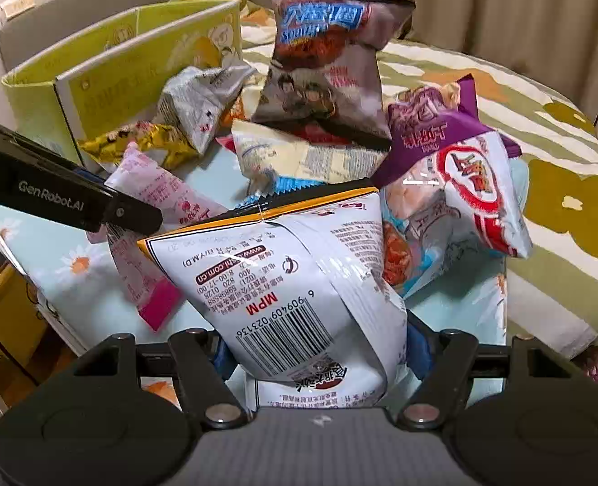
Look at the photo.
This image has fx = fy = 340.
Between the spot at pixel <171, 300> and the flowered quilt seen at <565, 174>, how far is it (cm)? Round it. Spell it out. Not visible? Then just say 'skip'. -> Seventy-eight centimetres.
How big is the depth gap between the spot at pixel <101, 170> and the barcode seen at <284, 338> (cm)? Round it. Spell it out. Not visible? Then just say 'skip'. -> Twenty-three centimetres.
